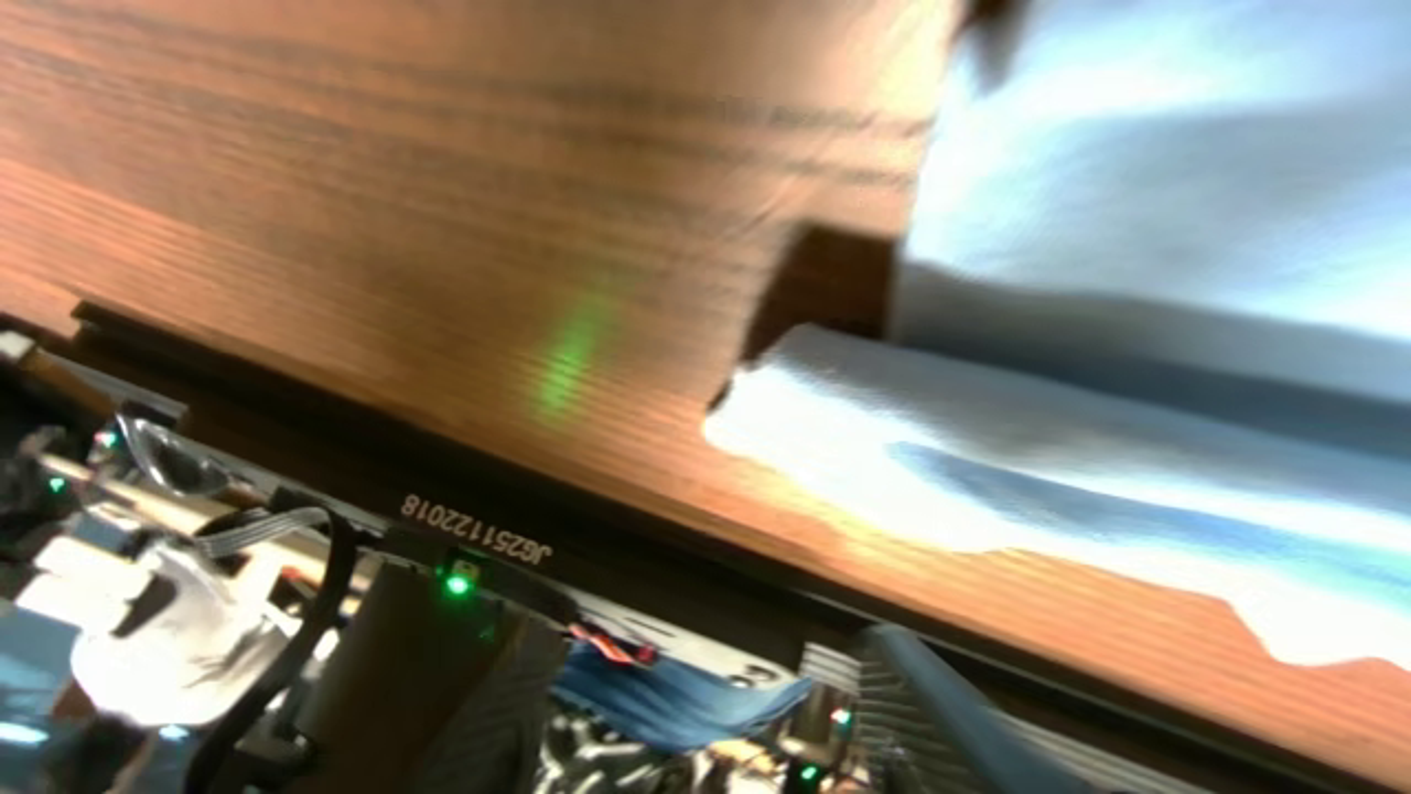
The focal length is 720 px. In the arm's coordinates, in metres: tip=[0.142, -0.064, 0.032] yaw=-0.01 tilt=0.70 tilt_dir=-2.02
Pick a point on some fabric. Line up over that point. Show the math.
Fabric: at (1138, 422)
Spot straight below the gripper: (784, 419)
Error right in the picture ≈ 0.041 m
Error up in the picture ≈ 0.025 m
Picture right, in the arm's axes = (cos(yaw), sin(yaw)) = (cos(-0.01), sin(-0.01)) = (1.000, -0.010)
Picture up, in the arm's axes = (-sin(yaw), cos(yaw)) = (0.010, 1.000)
Move = error right × picture right + error up × picture up = 0.041 × (1.000, -0.010) + 0.025 × (0.010, 1.000) = (0.041, 0.025) m
Target = tip + move = (0.142, -0.064) + (0.041, 0.025) = (0.183, -0.039) m
Length of the move = √(0.041² + 0.025²) = 0.048 m
Lined up before the move (within 0.02 m)? 0.048 ≥ 0.02, so no
